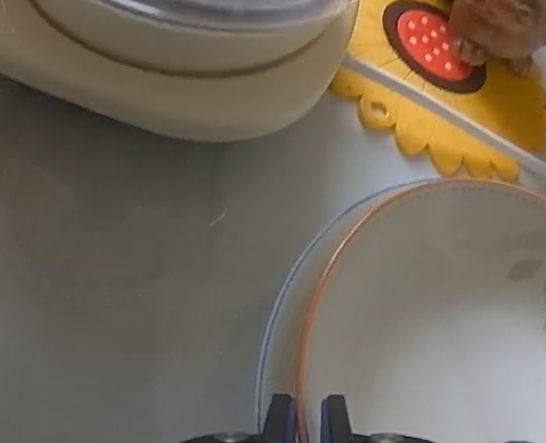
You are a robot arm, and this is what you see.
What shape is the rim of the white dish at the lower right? The part of the rim in view is curved, like part of a circle.
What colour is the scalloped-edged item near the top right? Yellow
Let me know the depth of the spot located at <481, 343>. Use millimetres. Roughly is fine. 223
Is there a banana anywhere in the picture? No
